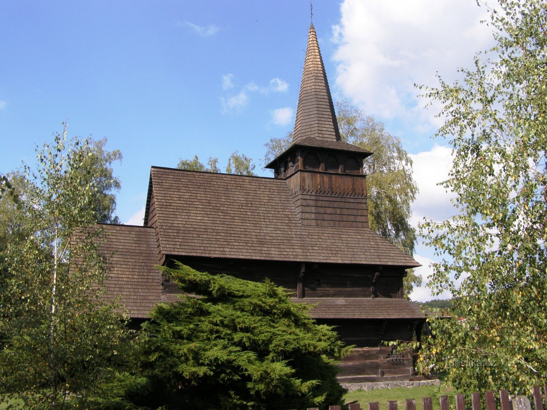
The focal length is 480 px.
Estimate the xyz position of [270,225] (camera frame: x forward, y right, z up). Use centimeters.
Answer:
(1838, -11, -77)

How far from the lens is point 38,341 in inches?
275

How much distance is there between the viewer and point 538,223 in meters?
6.11

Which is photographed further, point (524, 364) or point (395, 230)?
point (395, 230)

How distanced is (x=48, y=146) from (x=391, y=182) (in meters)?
20.9

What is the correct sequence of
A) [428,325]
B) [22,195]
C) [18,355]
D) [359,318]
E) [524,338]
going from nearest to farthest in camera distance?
[524,338]
[18,355]
[22,195]
[359,318]
[428,325]

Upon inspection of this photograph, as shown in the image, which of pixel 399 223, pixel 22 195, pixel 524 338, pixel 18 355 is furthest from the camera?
pixel 399 223

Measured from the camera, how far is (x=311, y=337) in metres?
9.00

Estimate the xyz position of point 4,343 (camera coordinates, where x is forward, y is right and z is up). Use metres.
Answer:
(10.61, -5.89, -3.04)

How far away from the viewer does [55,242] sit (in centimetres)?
780

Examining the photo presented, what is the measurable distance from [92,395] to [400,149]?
23.6 metres

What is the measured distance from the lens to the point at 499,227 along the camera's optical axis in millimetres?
6266

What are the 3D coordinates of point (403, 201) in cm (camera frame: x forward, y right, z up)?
(2623, 705, 21)

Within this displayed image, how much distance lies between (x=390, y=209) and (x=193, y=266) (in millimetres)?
13647

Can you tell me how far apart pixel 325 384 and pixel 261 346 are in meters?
1.73

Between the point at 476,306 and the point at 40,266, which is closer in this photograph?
the point at 476,306

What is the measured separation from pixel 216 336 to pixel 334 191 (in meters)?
12.2

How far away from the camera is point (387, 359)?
668 inches

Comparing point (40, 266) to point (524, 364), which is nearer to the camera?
point (524, 364)

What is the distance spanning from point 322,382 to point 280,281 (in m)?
7.84

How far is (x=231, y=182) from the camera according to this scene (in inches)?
787

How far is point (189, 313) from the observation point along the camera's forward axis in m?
8.90

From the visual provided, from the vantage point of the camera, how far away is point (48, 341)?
23.1ft
